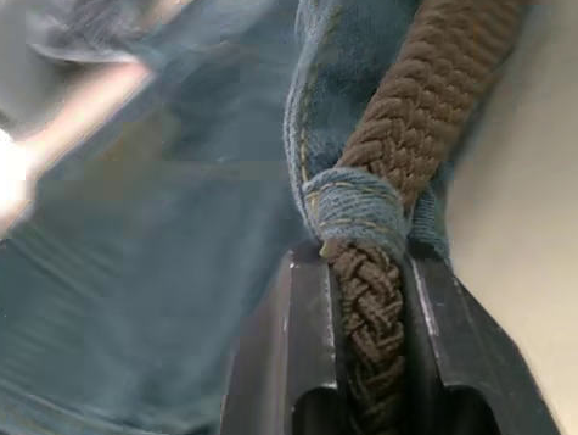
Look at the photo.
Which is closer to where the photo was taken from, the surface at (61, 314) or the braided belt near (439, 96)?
I'd say the braided belt near (439, 96).

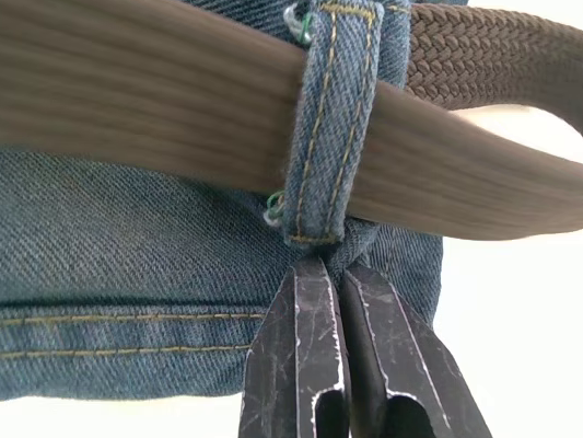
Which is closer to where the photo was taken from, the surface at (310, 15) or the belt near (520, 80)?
I'd say the surface at (310, 15).

